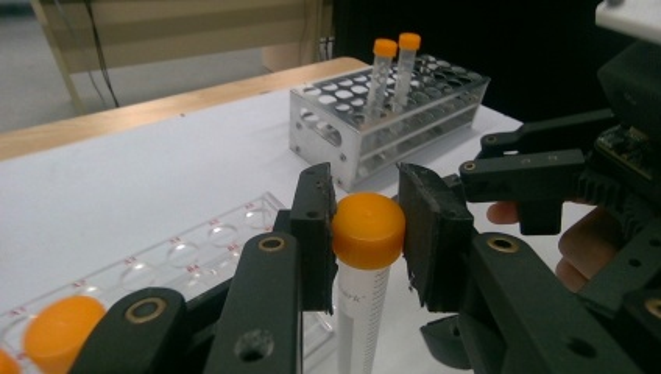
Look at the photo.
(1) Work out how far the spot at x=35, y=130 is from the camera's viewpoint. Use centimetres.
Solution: About 41.8 centimetres.
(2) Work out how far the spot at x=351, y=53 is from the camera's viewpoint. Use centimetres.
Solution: About 149.8 centimetres.
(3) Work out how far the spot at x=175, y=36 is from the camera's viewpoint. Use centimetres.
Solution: About 141.8 centimetres.
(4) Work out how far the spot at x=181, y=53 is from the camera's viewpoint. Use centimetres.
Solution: About 146.8 centimetres.
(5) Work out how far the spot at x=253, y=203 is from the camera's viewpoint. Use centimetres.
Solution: About 22.1 centimetres.
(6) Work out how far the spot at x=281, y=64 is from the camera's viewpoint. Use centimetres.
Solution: About 206.9 centimetres.
